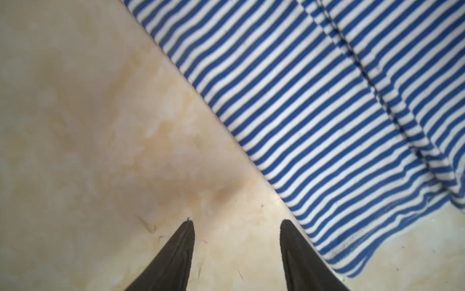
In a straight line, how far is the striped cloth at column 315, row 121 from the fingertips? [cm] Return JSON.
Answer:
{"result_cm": 10.2}
